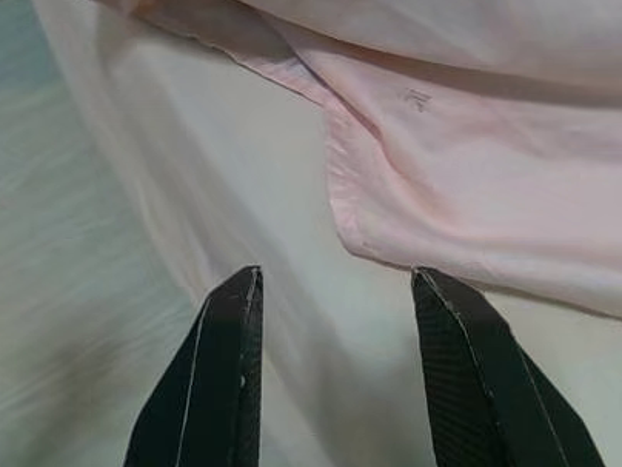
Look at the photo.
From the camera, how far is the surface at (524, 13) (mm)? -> around 201 mm
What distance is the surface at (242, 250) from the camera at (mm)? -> around 261 mm
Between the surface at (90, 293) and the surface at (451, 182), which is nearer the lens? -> the surface at (451, 182)
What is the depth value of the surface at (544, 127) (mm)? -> around 224 mm
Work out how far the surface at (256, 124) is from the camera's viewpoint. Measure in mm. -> around 263 mm
